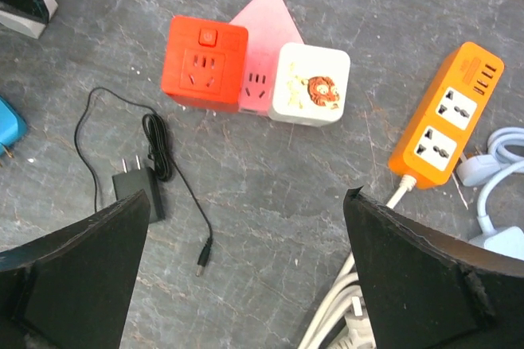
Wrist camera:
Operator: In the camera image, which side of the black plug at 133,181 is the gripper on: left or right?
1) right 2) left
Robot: 1
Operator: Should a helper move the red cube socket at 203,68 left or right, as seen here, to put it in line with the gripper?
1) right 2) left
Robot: 1
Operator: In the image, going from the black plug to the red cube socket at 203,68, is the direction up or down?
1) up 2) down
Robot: 1
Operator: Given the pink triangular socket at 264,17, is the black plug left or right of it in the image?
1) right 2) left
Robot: 2
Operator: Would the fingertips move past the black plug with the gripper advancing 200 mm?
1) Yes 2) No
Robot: 1
